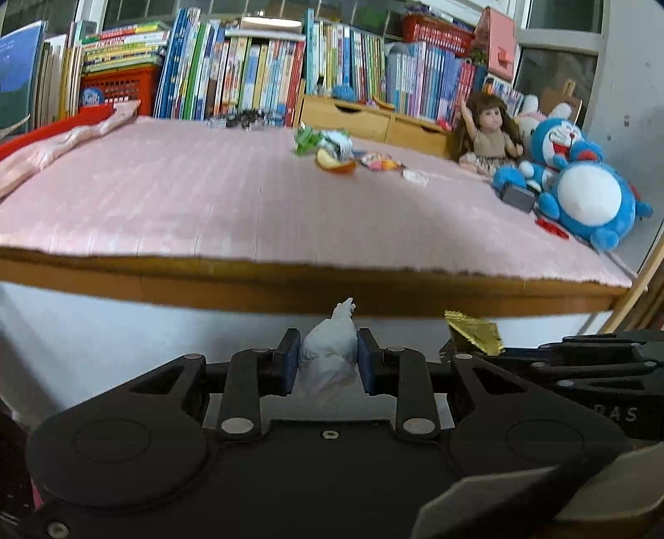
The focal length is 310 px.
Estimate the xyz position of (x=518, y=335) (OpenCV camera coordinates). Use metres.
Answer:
(0.288, 0.114, 0.402)

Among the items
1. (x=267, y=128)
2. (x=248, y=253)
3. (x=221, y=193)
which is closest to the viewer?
(x=248, y=253)

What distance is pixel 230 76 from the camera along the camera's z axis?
654 millimetres

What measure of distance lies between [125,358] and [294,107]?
666 millimetres

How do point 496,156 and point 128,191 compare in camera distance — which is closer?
point 128,191

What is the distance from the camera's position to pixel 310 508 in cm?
3.8

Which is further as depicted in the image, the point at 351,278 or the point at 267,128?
the point at 267,128

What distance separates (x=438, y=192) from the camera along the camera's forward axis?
0.454 m

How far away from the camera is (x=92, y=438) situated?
0.043m

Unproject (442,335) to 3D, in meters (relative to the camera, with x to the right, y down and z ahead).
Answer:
(0.141, 0.093, 0.364)

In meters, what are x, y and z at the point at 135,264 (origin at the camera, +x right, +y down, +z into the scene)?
(-0.145, 0.002, 0.201)

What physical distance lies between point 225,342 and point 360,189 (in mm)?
240

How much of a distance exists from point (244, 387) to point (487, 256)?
0.288 m

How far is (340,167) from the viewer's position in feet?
1.345

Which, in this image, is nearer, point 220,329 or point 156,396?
point 156,396

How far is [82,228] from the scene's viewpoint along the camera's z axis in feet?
0.634

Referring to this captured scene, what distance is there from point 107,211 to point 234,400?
0.243m

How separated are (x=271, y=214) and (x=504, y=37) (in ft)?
3.205

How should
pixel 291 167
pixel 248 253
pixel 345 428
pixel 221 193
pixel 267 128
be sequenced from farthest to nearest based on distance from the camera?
pixel 267 128
pixel 291 167
pixel 221 193
pixel 248 253
pixel 345 428

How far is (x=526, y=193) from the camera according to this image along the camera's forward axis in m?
0.508

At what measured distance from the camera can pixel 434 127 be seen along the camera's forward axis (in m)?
0.783

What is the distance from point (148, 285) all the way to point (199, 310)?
0.208ft

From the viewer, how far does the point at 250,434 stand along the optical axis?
0.056m
